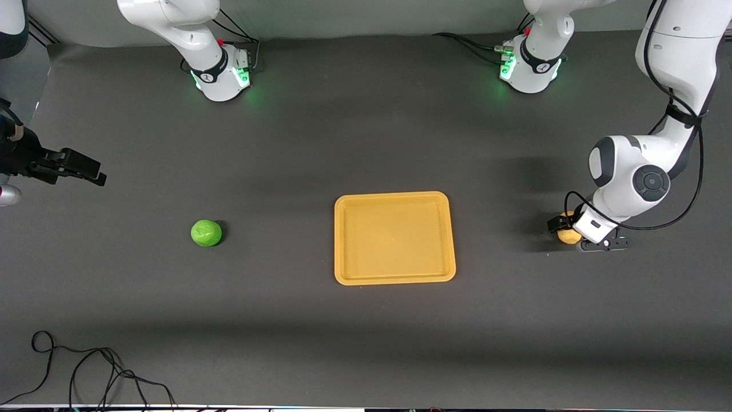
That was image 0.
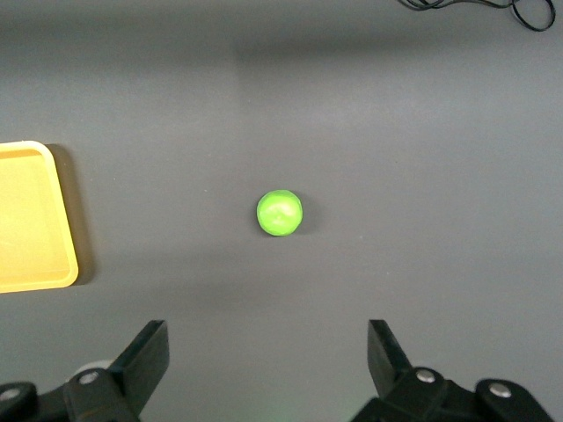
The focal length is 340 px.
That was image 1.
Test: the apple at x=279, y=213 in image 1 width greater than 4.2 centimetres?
yes
